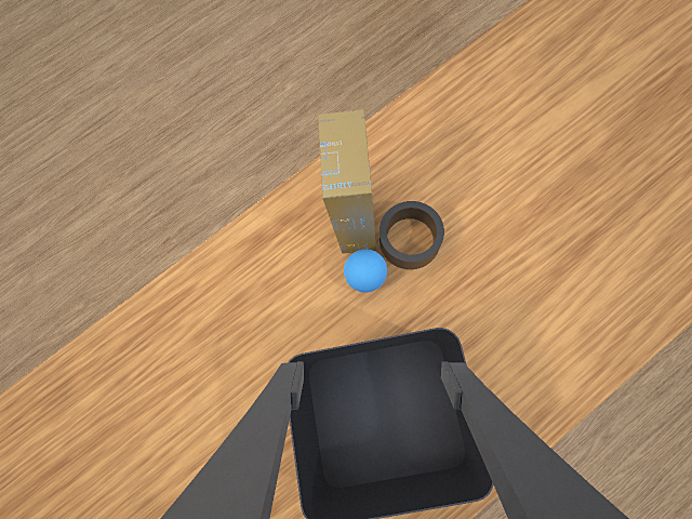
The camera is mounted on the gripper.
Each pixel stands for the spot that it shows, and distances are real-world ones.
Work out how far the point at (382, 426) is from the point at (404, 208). roughly 33 cm
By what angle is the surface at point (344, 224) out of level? roughly 90°
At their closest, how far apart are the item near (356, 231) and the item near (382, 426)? roughly 15 cm
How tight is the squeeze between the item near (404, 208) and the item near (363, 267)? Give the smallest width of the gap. roughly 1 cm
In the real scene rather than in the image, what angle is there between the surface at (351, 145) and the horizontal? roughly 0°
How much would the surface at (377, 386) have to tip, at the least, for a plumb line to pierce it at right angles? roughly 0°
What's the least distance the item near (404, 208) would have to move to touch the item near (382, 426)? roughly 11 cm
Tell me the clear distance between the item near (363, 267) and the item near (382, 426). roughly 8 cm
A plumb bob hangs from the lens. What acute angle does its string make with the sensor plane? roughly 74°
